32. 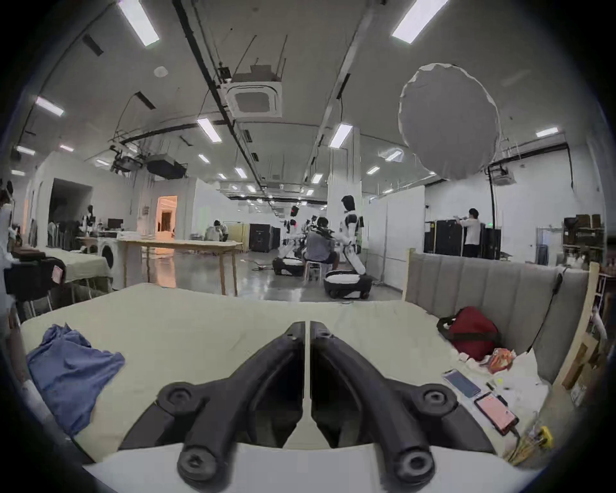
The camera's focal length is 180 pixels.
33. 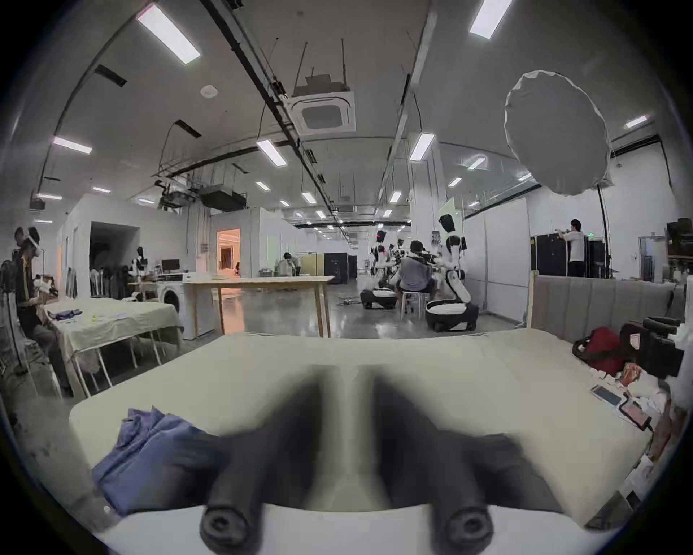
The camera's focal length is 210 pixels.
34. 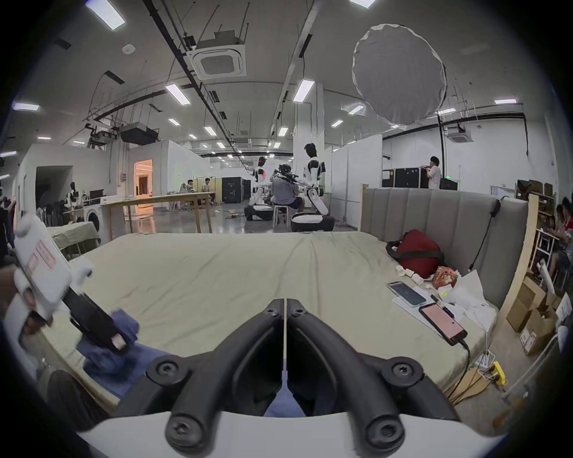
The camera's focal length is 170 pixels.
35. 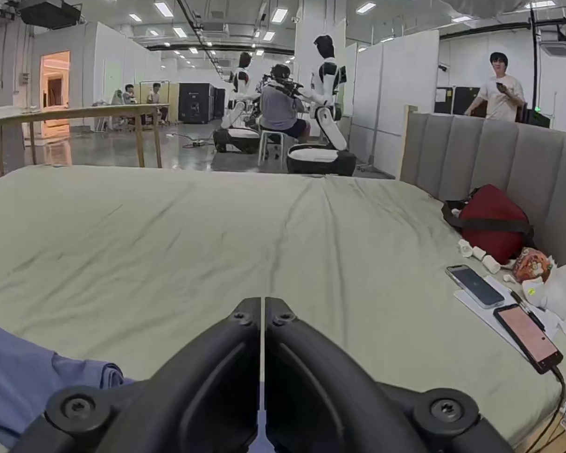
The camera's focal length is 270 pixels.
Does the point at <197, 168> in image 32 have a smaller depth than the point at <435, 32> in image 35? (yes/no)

No.

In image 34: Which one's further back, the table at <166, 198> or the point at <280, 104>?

The point at <280, 104>.

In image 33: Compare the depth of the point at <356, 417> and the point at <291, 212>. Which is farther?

The point at <291, 212>.

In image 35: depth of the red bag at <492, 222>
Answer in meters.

0.55 meters.

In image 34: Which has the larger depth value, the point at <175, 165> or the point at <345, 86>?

The point at <175, 165>.

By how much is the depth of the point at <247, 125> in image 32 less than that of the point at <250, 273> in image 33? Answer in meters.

1.36 meters.

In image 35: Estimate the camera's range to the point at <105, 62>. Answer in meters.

4.91 meters.

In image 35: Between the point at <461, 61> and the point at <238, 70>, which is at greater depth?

The point at <461, 61>.

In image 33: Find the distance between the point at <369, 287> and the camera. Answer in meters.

4.00 meters.

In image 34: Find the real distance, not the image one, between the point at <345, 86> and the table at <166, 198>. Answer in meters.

6.75 meters.

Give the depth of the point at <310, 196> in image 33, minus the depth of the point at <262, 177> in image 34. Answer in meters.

3.30 meters.

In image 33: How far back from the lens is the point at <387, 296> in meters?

3.77 meters.

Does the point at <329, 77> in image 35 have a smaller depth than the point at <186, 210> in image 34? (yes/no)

Yes.

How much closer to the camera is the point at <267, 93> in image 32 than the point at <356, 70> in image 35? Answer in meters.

1.19 meters.

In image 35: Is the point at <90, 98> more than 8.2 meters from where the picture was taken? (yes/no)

No.

